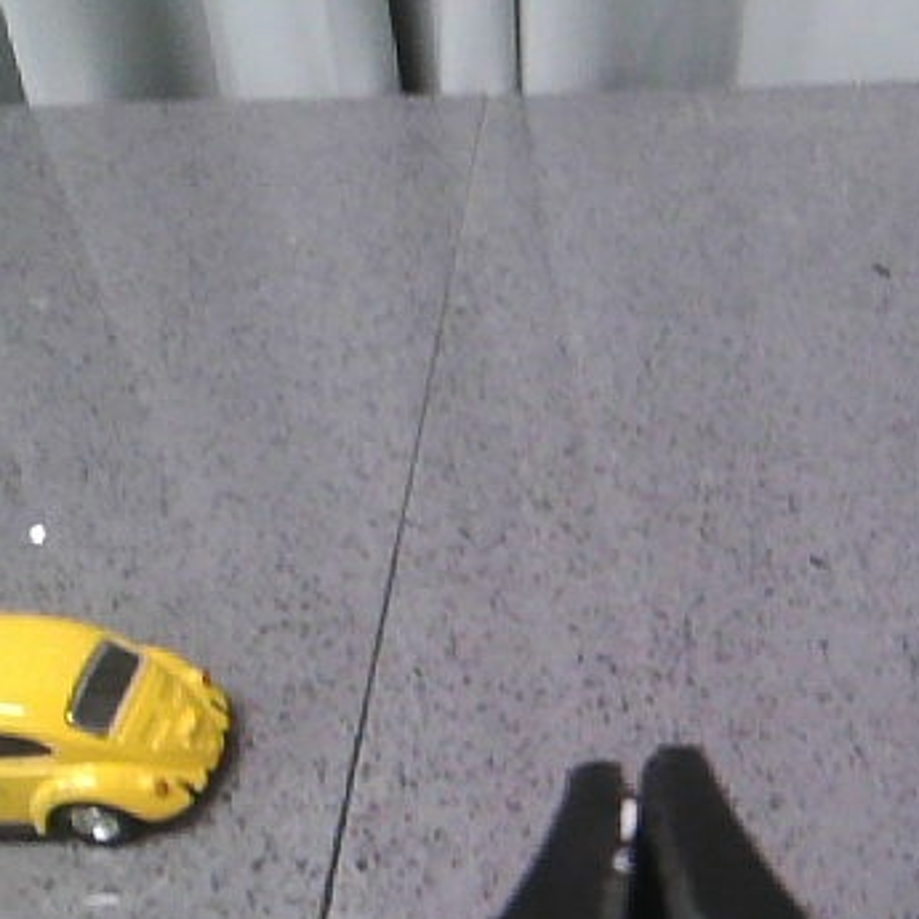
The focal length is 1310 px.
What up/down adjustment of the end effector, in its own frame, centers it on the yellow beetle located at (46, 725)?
Go 80 millimeters down.

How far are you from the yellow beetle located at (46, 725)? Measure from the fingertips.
My estimate: 222 millimeters.

